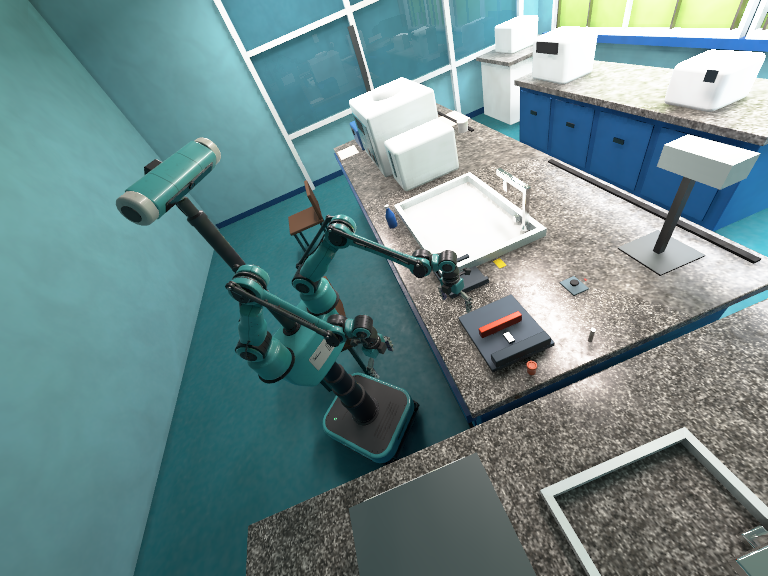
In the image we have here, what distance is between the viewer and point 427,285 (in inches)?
69.15

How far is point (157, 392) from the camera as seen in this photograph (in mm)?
2808

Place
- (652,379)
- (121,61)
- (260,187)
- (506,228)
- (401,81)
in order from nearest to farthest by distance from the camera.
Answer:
1. (652,379)
2. (506,228)
3. (401,81)
4. (121,61)
5. (260,187)

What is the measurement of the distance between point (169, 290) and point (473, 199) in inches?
137.19

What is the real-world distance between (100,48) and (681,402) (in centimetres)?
616.0

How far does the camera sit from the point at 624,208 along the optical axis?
1705 mm

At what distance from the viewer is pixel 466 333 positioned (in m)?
1.467

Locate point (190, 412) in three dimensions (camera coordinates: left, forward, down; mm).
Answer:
(1795, 2825, 1155)

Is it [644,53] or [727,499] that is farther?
[644,53]

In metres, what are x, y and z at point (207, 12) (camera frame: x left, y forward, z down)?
(2.178, 3.758, -3.400)

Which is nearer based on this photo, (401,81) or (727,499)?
(727,499)

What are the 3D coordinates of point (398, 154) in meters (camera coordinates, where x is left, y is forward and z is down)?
(-0.110, 2.314, -1.014)

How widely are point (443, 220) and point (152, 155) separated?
182.35 inches

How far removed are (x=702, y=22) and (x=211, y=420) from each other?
5947 mm

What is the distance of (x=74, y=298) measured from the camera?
2.435 metres

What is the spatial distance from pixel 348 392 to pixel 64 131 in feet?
12.852

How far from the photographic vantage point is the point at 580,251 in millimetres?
1595

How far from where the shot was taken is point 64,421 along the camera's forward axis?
2.024 metres

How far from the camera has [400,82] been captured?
289.2 centimetres

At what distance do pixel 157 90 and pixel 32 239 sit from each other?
9.537ft

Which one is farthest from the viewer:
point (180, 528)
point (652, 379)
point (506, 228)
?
point (180, 528)

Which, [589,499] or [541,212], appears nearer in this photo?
[589,499]

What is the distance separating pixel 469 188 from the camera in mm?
2301
